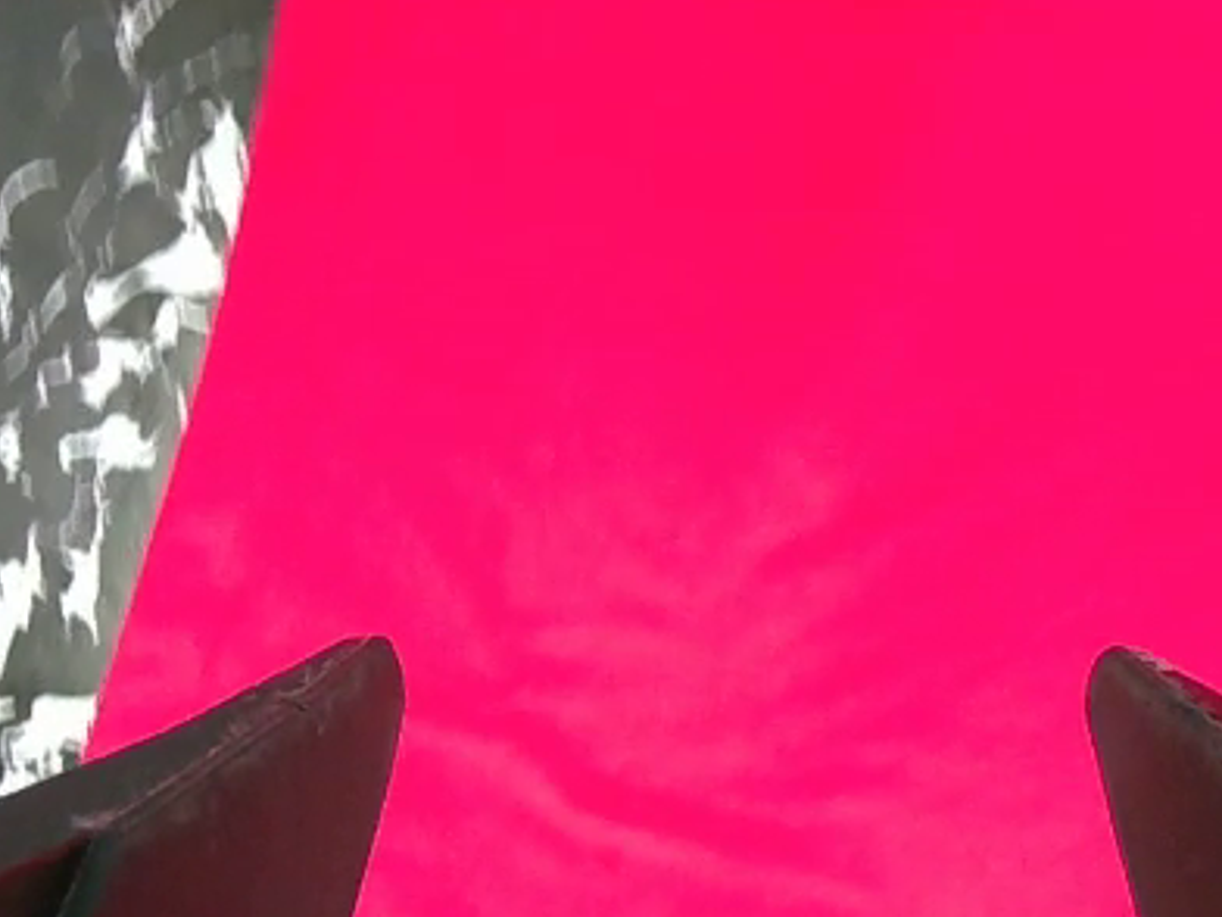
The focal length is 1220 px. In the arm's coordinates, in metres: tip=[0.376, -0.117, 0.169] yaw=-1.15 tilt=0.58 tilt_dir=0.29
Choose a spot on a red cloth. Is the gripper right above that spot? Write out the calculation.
Red cloth: at (883, 241)
Spot straight below the gripper: (695, 414)
Gap right in the picture ≈ 0.046 m
Gap up in the picture ≈ 0.043 m
Picture right, in the arm's axes = (cos(yaw), sin(yaw)) = (cos(-1.15), sin(-1.15)) = (0.408, -0.913)
Picture up, in the arm's axes = (-sin(yaw), cos(yaw)) = (0.913, 0.408)
Move = gap right · picture right + gap up · picture up = 0.046 · (0.408, -0.913) + 0.043 · (0.913, 0.408) = (0.058, -0.024) m
Target = tip + move = (0.376, -0.117) + (0.058, -0.024) = (0.434, -0.141) m
Length of the move = √(0.058² + (-0.024)²) = 0.063 m
Lined up (within 0.02 m)? 0.063 ≥ 0.02, so no
